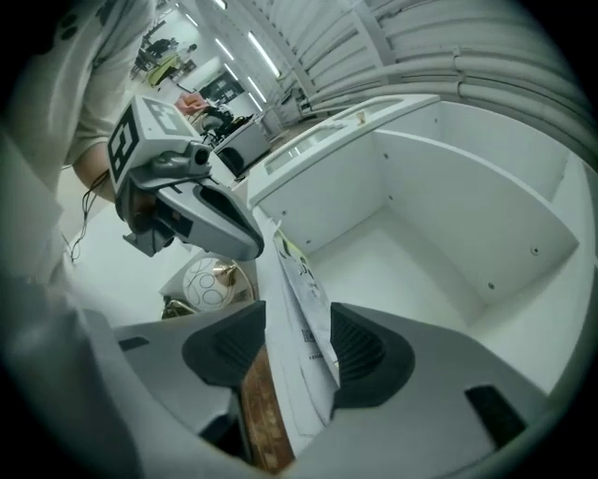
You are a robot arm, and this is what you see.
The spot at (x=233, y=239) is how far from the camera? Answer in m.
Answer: About 0.105 metres
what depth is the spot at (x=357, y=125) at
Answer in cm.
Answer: About 25.4 centimetres
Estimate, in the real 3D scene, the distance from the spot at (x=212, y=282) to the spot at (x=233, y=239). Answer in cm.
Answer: About 22.4 centimetres
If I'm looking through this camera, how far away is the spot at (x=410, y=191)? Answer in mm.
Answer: About 256 millimetres
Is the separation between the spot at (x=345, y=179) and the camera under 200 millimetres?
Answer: No
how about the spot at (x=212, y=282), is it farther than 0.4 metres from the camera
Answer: No
